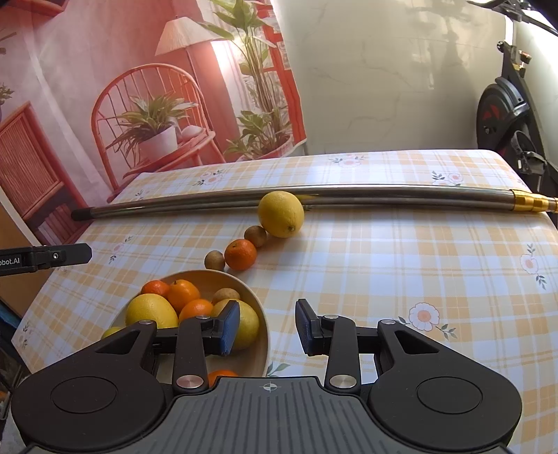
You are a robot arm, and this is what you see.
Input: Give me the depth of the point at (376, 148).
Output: approx. 1313 millimeters
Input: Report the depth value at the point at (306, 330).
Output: approx. 106 millimeters
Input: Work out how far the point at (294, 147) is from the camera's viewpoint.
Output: approx. 1222 millimeters
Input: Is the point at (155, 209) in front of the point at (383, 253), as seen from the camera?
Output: nope
